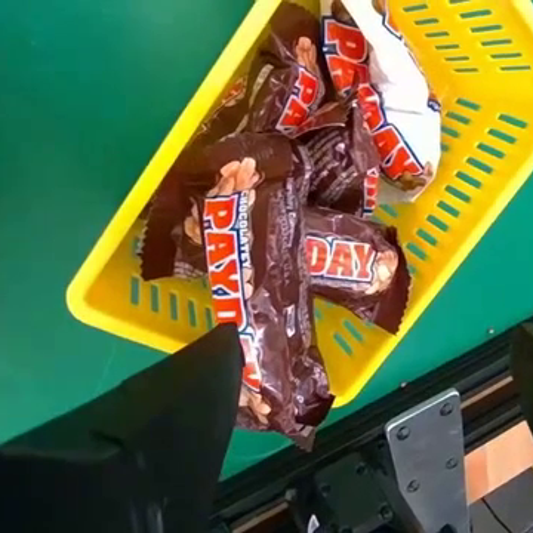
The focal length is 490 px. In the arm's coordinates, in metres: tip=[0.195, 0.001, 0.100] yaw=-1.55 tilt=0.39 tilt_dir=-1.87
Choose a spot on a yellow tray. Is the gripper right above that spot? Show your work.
Yellow tray: at (505, 82)
Going straight down, the gripper lands at: (313, 258)
Gap right in the picture: about 0.086 m
Gap up in the picture: about 0.045 m
Picture right, in the arm's axes = (cos(yaw), sin(yaw)) = (cos(-1.55), sin(-1.55)) = (0.021, -1.000)
Picture up, in the arm's axes = (-sin(yaw), cos(yaw)) = (1.000, 0.021)
Move = gap right * picture right + gap up * picture up = 0.086 * (0.021, -1.000) + 0.045 * (1.000, 0.021) = (0.047, -0.085) m
New position = tip + move = (0.195, 0.001) + (0.047, -0.085) = (0.242, -0.084) m
Distance to move = sqrt(0.047^2 + (-0.085)^2) = 0.097 m
Lined up (within 0.02 m)? 0.097 >= 0.02, so no
